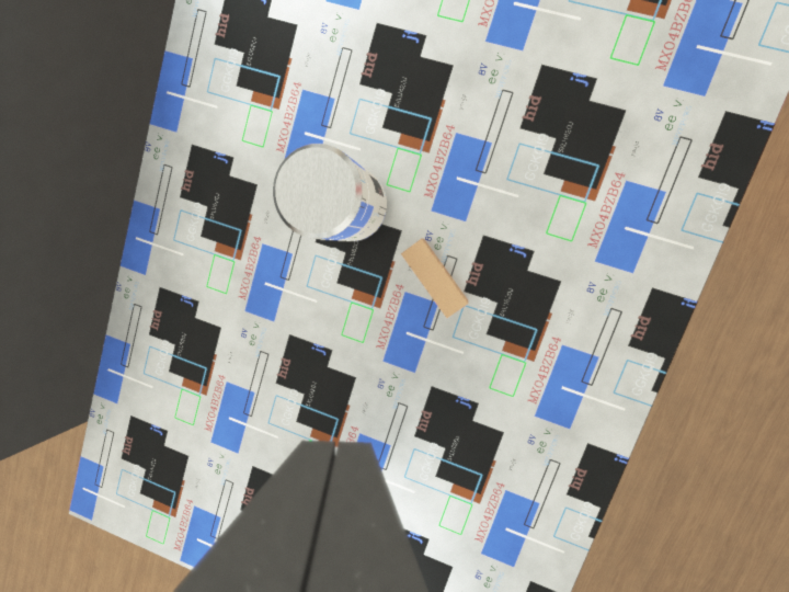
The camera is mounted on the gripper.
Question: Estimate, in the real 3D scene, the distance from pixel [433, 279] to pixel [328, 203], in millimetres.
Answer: 129 millimetres.

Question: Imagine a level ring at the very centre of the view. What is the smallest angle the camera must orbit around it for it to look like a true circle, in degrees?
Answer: 12 degrees.

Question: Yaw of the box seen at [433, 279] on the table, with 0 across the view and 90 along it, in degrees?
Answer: 54 degrees.

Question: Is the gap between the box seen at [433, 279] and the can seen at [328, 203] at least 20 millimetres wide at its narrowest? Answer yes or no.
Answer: Yes.

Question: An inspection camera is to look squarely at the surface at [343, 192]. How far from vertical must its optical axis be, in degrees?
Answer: 0 degrees.

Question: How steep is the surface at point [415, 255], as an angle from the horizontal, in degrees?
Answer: 0 degrees.

